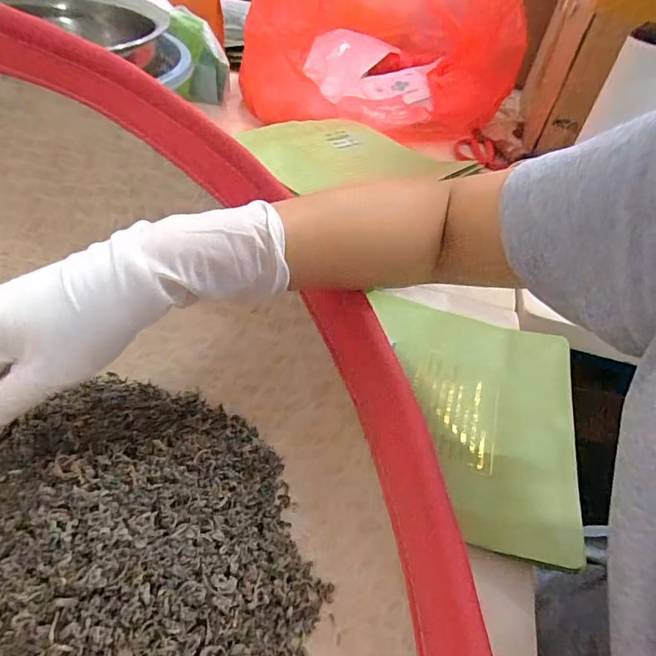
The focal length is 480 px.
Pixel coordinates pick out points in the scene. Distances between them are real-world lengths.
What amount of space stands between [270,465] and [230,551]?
69 millimetres

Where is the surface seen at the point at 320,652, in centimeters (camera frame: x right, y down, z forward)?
(-0.5, 17.7, 25.5)

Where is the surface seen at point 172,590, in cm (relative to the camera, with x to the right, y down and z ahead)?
(-7.8, 13.1, 23.4)

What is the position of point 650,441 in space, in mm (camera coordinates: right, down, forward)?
(144, 51, 220)

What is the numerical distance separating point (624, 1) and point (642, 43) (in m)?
0.130

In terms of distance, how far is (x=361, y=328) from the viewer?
33.2cm

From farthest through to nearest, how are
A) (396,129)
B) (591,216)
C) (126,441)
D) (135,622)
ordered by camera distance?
(396,129), (126,441), (591,216), (135,622)

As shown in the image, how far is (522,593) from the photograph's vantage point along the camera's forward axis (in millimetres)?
290

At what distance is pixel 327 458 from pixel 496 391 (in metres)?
0.169

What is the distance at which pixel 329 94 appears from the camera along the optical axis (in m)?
0.764

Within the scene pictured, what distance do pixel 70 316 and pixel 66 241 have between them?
22.1 cm

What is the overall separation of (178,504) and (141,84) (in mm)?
311

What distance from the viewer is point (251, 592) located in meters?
0.251

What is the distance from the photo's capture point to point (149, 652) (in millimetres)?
218

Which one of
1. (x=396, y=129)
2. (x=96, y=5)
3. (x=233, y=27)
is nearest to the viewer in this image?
(x=96, y=5)

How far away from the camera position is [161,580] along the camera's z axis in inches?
9.20

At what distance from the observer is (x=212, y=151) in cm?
37.9

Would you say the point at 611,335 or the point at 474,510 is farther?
the point at 474,510

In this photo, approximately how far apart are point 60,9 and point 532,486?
2.532ft

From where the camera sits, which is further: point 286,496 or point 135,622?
point 286,496

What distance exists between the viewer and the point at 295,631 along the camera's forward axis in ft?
0.854

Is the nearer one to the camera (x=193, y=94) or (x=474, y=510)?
(x=474, y=510)

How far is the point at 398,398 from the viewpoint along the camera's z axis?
12.08 inches
